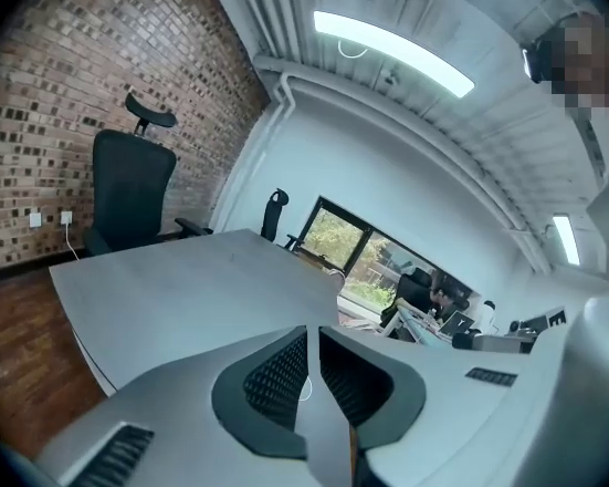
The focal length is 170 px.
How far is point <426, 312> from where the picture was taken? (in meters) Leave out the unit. 1.45
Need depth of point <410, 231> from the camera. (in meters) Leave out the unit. 2.14
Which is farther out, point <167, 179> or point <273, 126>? point <273, 126>
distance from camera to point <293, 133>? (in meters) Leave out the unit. 2.02
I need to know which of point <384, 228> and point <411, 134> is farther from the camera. point <384, 228>
